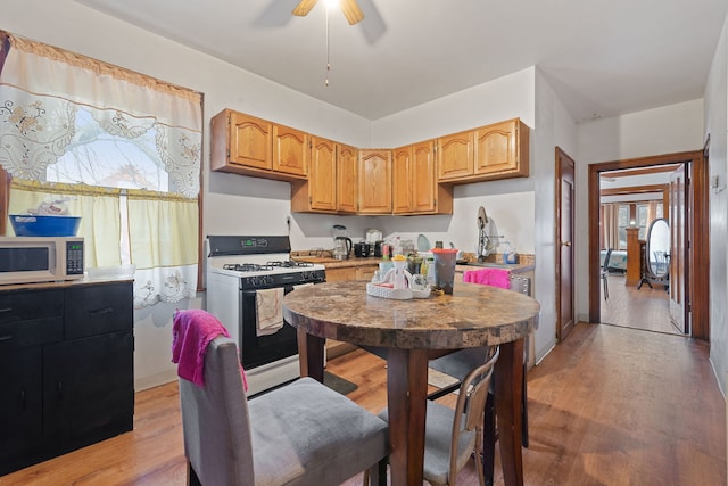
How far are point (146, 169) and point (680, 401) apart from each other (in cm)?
416

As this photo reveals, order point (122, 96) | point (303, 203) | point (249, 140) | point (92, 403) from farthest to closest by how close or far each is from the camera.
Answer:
point (303, 203) → point (249, 140) → point (122, 96) → point (92, 403)

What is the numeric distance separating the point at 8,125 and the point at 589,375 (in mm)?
4369

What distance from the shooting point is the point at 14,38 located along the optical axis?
2.00 m

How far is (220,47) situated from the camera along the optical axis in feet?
9.14

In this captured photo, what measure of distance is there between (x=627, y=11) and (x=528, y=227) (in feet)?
5.52

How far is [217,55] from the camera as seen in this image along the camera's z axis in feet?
9.55

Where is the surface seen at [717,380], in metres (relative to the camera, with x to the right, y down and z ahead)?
(2.74, 1.07, 2.62)

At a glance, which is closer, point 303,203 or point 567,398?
point 567,398

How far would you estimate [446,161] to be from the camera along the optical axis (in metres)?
3.45

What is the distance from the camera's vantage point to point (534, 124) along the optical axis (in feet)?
10.2

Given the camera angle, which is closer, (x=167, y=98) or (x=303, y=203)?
(x=167, y=98)

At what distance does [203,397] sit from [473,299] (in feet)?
3.16

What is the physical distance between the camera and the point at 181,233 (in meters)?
2.66

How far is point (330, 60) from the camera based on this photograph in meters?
2.99

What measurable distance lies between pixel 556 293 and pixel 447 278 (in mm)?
2747

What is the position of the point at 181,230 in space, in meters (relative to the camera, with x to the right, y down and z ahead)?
(-1.44, -0.10, 2.66)

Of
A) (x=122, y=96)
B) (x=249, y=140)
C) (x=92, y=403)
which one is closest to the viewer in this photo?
(x=92, y=403)

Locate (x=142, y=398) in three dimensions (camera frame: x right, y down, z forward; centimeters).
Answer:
(-157, 110, 239)

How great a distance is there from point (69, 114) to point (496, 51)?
317 centimetres

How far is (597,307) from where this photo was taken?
4.44 meters

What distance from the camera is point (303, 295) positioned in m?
1.39

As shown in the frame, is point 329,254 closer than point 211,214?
No
